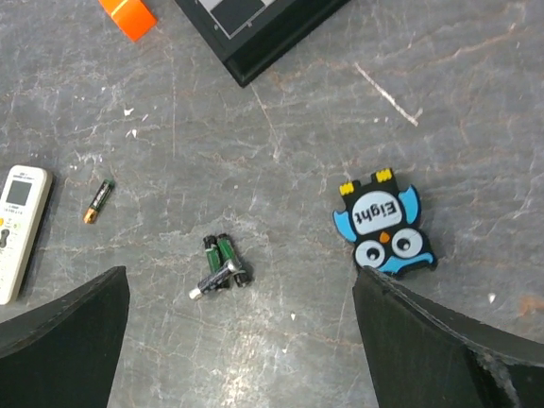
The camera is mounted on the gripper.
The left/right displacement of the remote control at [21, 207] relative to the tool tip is 20.9cm left.
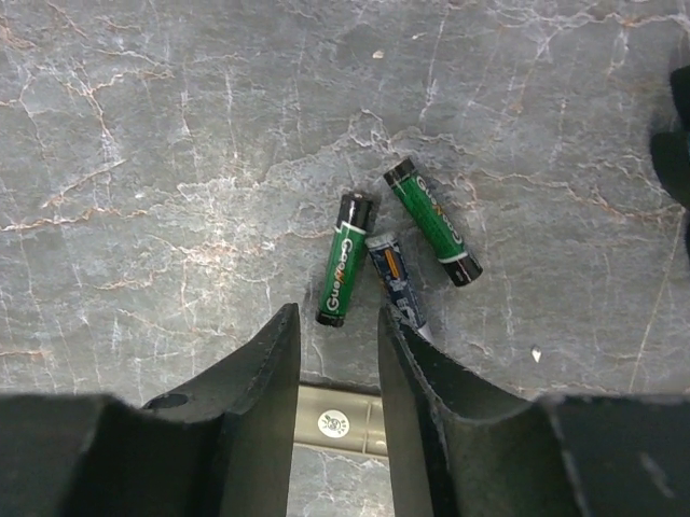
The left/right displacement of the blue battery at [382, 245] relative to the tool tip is 1.3cm right.
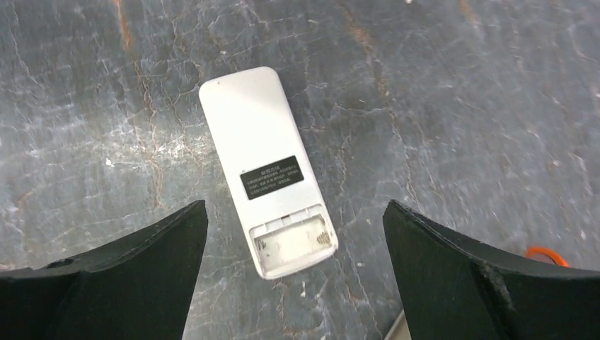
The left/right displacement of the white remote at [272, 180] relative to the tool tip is 1.5cm left.
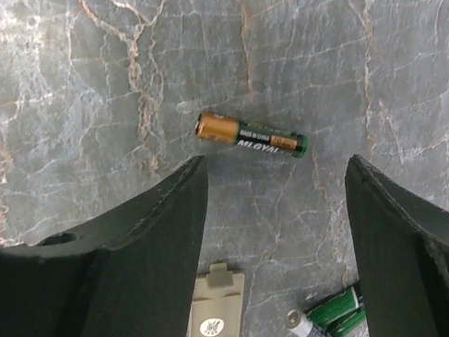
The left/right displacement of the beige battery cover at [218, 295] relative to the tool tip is 2.6cm left.
